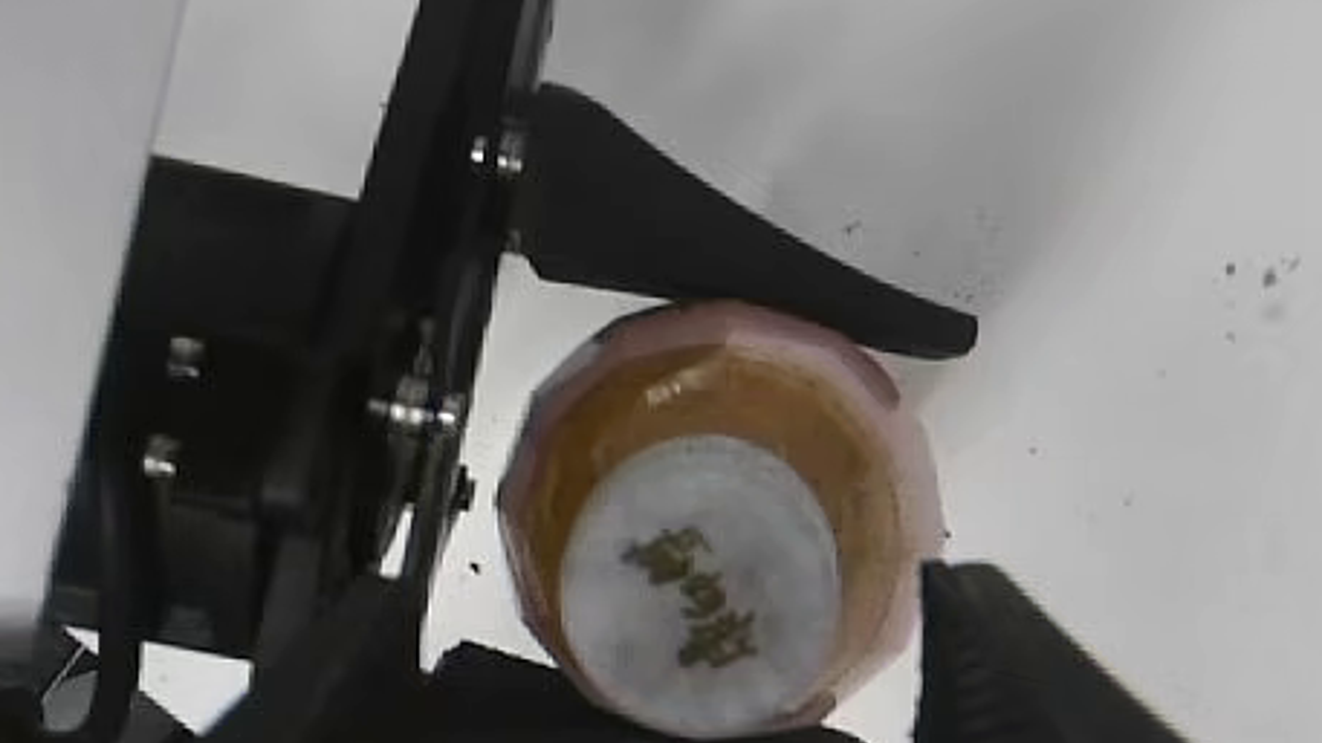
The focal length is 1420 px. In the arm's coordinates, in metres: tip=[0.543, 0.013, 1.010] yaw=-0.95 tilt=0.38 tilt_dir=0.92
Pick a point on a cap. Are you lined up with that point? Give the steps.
Cap: pixel (704, 562)
Going straight down, the gripper lands at: (690, 633)
Offset right in the picture ~ 0.001 m
Offset up in the picture ~ 0.007 m
Picture right, in the arm's axes = (cos(yaw), sin(yaw)) = (cos(-0.95), sin(-0.95)) = (0.582, -0.813)
Picture up, in the arm's axes = (-sin(yaw), cos(yaw)) = (0.813, 0.582)
Move = offset right * picture right + offset up * picture up = 0.001 * (0.582, -0.813) + 0.007 * (0.813, 0.582) = (0.006, 0.003) m
Goal = tip + move = (0.543, 0.013) + (0.006, 0.003) = (0.549, 0.016) m
Length of the move = sqrt(0.006**2 + 0.003**2) = 0.007 m
Lined up (within 0.02 m)? 0.007 < 0.02, so yes
